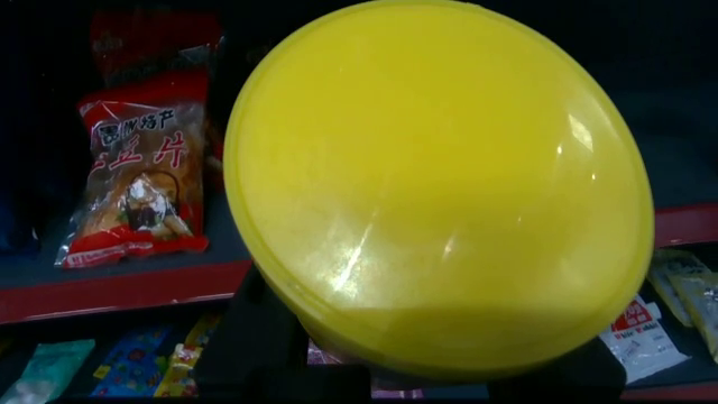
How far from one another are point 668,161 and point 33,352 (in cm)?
127.0

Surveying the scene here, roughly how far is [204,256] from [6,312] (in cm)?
23.9

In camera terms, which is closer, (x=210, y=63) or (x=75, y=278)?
(x=75, y=278)

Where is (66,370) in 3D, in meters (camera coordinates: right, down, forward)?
(-0.654, 0.358, 0.799)

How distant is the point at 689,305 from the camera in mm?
708

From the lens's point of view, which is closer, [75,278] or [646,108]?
[75,278]

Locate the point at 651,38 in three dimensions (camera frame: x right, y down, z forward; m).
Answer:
(0.461, -0.272, 0.571)

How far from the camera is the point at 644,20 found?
557 millimetres

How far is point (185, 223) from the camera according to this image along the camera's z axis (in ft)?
1.372

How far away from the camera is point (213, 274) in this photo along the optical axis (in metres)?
0.395

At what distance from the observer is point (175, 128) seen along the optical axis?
1.536ft

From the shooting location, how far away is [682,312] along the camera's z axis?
707 millimetres

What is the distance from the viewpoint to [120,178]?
0.445 meters

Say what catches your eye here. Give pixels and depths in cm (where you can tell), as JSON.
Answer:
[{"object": "red snack bag", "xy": [141, 184], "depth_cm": 43.1}, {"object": "yellow lid", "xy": [436, 184]}]

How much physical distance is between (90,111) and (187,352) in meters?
0.531

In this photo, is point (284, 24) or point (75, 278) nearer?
point (75, 278)

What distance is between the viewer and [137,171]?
1.450 feet

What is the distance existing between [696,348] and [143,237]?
923 millimetres
